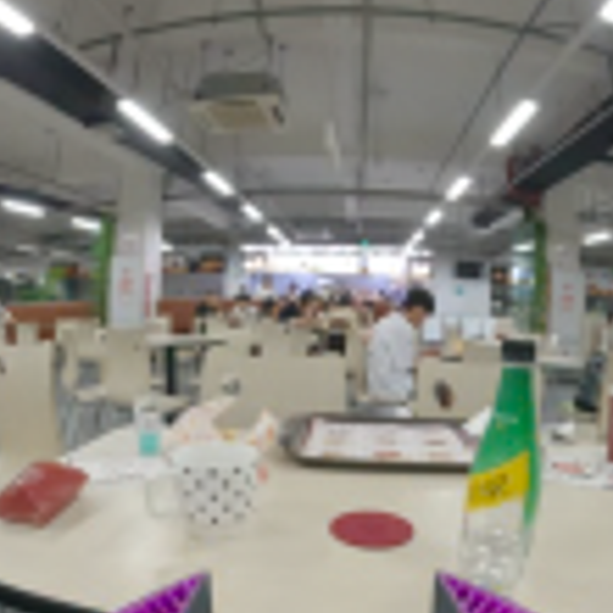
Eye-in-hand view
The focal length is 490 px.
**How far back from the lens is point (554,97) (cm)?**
441 centimetres

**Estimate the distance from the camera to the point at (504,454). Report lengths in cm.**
34 centimetres

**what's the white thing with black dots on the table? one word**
Cup

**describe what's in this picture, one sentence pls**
A blurry wide-angle view from a table in a busy cafeteria, with a spotted cup, a tray, a bottle and a red packet on the table and people seated in the background.

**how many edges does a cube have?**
12 edges

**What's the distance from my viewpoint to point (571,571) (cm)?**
36 centimetres

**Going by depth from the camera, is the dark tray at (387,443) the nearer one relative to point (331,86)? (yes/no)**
yes

